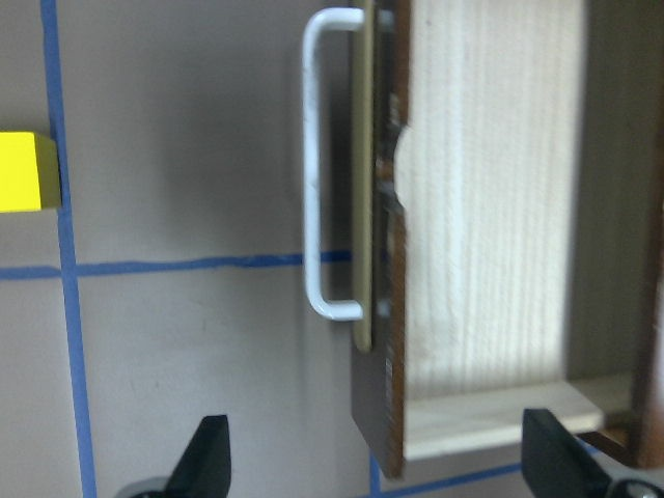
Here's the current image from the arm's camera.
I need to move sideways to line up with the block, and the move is 22 cm to the left.
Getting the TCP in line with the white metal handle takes 1 cm to the left and 19 cm up.
